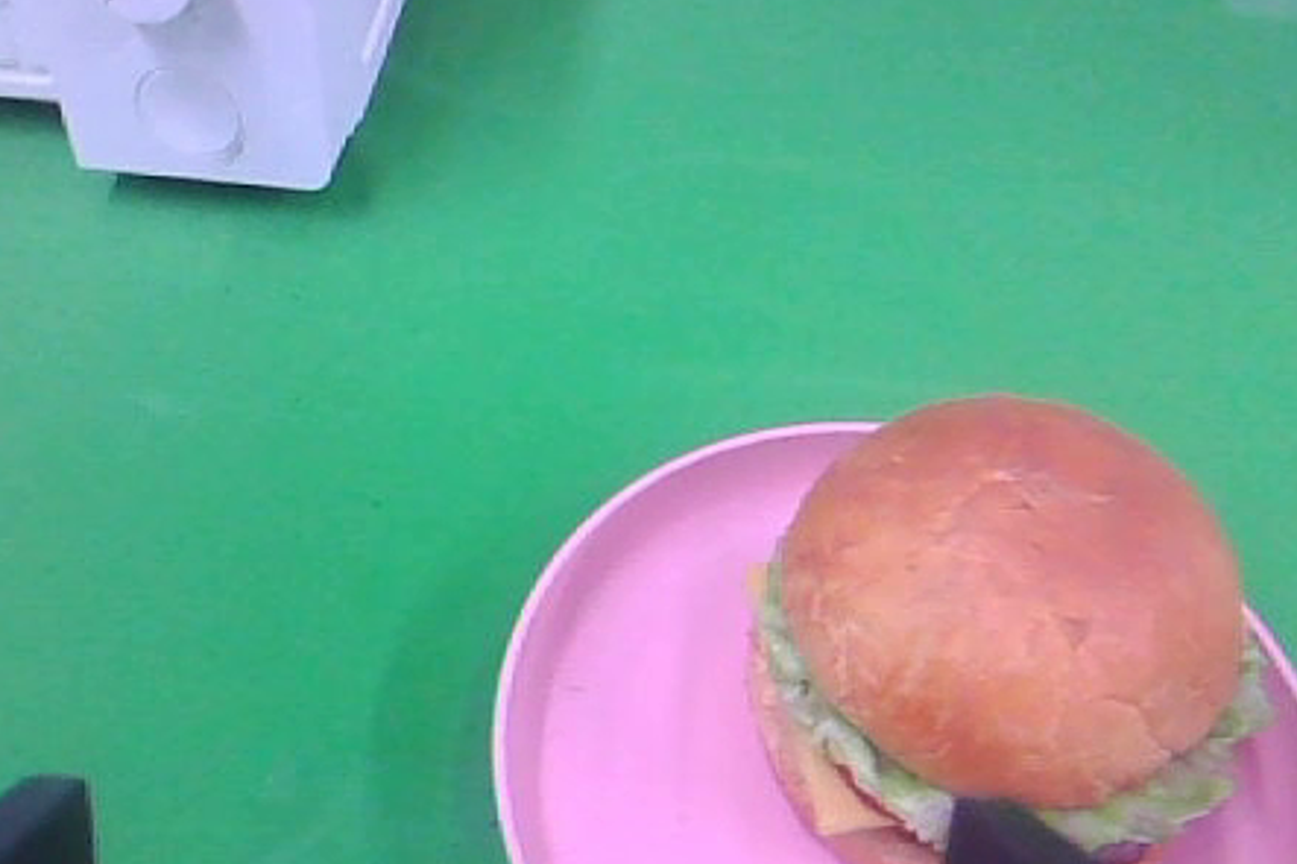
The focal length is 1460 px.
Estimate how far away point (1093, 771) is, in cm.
28.7
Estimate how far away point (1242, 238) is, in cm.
49.3
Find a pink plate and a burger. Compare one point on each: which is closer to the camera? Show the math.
Pink plate: pixel (677, 859), depth ≈ 34.8 cm
Burger: pixel (1005, 634), depth ≈ 28.6 cm
Compare the depths: 28.6 < 34.8
Answer: burger
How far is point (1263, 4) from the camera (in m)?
0.568
